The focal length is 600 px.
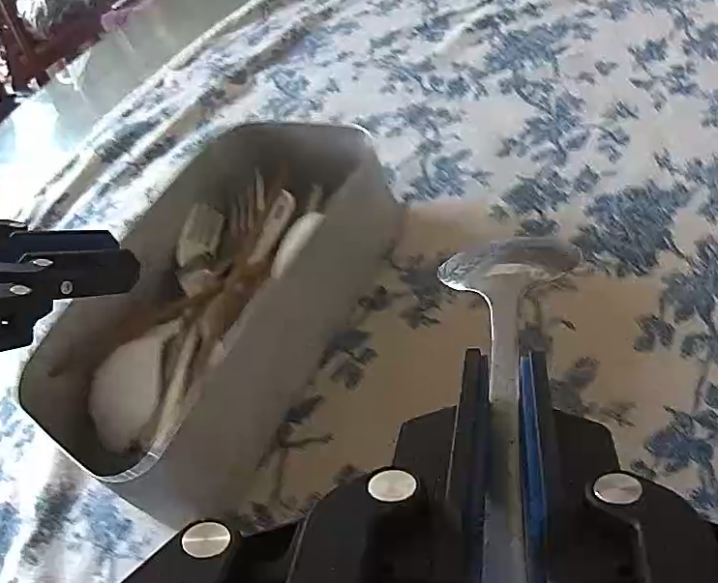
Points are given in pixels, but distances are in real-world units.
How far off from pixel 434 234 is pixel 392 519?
0.239 metres

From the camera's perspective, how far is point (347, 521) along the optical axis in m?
0.079

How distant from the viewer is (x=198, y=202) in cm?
34.9

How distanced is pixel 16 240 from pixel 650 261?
28.3cm

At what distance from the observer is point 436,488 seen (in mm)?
87

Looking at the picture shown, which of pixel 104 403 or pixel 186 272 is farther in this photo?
pixel 186 272

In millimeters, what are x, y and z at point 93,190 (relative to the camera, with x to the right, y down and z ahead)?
(-242, -81, 492)

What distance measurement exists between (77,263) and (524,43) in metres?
0.354

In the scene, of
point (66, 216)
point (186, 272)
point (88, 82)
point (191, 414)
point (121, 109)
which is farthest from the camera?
point (88, 82)

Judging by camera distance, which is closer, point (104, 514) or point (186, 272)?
point (104, 514)

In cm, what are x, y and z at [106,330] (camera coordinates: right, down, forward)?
(-14.0, 2.4, 30.9)

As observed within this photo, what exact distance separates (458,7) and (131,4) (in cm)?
138.2

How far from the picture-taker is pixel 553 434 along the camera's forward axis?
9.3cm

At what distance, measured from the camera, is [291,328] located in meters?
0.256

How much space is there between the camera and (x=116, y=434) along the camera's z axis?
0.924ft

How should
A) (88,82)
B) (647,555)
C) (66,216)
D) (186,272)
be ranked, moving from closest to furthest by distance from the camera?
(647,555) < (186,272) < (66,216) < (88,82)

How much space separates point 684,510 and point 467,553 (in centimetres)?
3.1

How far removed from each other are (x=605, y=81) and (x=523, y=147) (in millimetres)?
85

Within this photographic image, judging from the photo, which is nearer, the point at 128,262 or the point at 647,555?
the point at 647,555

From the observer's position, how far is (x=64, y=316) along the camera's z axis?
0.941 feet

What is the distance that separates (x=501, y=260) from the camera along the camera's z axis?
148 millimetres

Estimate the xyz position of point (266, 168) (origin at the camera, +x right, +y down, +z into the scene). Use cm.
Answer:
(-5.8, -7.3, 35.6)

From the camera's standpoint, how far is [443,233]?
12.04 inches
